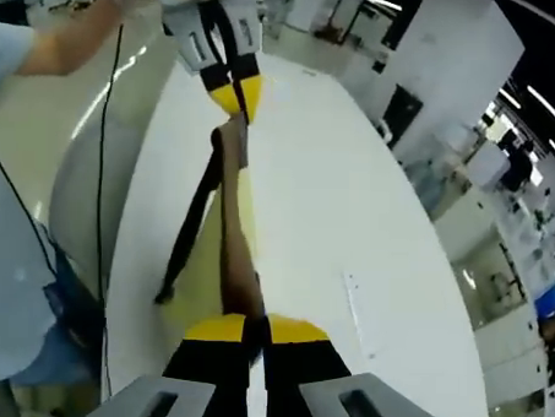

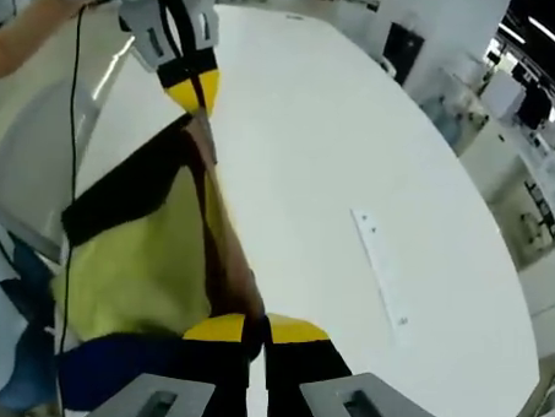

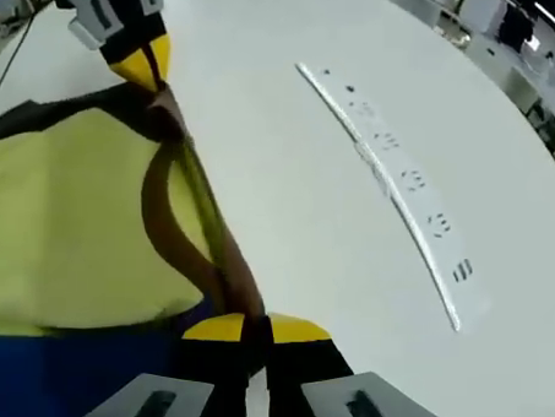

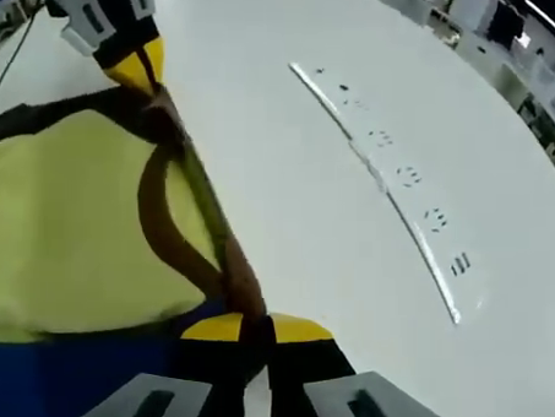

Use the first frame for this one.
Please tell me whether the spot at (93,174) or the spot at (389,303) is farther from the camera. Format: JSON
{"answer": "spot at (389,303)"}
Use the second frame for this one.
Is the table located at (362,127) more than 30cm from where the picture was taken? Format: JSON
{"answer": true}
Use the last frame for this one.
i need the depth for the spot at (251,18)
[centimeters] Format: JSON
{"answer_cm": 32.5}
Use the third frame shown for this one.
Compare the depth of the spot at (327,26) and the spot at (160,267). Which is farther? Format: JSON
{"answer": "spot at (327,26)"}
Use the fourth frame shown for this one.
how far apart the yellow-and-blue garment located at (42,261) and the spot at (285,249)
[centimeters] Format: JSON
{"answer_cm": 14.9}
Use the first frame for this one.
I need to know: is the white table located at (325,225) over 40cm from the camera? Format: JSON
{"answer": true}
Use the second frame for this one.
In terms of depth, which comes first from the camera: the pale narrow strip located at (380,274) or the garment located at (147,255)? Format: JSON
{"answer": "garment"}
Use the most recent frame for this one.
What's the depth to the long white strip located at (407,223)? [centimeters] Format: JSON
{"answer_cm": 17.4}
